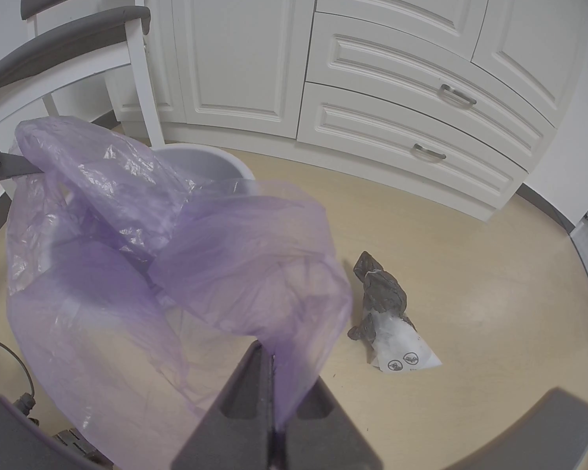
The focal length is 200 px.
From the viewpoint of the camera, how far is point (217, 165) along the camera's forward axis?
9.02 inches

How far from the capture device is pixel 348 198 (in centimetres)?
58.9

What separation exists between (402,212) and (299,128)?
0.400 m

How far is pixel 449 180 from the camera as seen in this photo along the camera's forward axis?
57.0 cm

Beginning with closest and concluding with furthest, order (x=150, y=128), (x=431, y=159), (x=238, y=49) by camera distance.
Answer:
(x=150, y=128) < (x=238, y=49) < (x=431, y=159)

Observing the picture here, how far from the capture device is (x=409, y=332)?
0.939 feet

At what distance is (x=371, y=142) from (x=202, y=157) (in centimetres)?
50.6

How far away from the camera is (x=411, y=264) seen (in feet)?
1.532

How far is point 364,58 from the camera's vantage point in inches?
15.25

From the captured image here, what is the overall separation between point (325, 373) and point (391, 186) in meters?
0.604

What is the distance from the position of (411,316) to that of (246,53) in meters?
0.749

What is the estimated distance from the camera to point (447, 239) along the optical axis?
548 millimetres

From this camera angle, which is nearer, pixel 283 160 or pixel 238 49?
pixel 238 49

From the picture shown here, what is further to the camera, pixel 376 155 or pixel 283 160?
pixel 283 160

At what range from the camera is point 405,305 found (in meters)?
0.300

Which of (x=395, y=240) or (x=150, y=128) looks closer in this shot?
(x=150, y=128)

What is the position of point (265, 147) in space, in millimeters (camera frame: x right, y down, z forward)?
(-92, -299, 656)

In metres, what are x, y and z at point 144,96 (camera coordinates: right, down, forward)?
(-0.251, -0.242, 0.250)

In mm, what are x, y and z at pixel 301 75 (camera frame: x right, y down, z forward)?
(30, -418, 453)

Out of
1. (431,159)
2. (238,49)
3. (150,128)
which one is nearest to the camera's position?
(150,128)

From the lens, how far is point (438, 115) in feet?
1.443

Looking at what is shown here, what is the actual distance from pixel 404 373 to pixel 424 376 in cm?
4.8

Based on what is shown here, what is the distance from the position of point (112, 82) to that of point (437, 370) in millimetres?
1316
